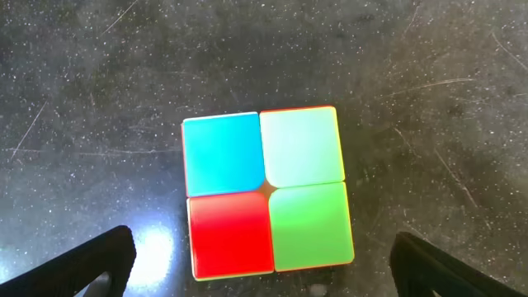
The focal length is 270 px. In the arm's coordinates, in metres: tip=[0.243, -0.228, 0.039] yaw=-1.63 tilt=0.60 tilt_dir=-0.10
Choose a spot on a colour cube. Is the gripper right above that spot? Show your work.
Colour cube: at (268, 194)
Spot straight below the gripper: (263, 246)
Gap right in the image ≈ 0.001 m
Gap up in the image ≈ 0.020 m
Image right, in the arm's axes = (cos(yaw), sin(yaw)) = (cos(-1.63), sin(-1.63)) = (-0.059, -0.998)
Image up, in the arm's axes = (-sin(yaw), cos(yaw)) = (0.998, -0.059)
Move = gap right · image right + gap up · image up = 0.001 · (-0.059, -0.998) + 0.020 · (0.998, -0.059) = (0.020, -0.002) m
New position = tip + move = (0.243, -0.228) + (0.020, -0.002) = (0.263, -0.230) m
Length of the move = √(0.020² + (-0.002)²) = 0.02010 m
Lined up (within 0.02 m)? 0.02010 ≥ 0.02, so no
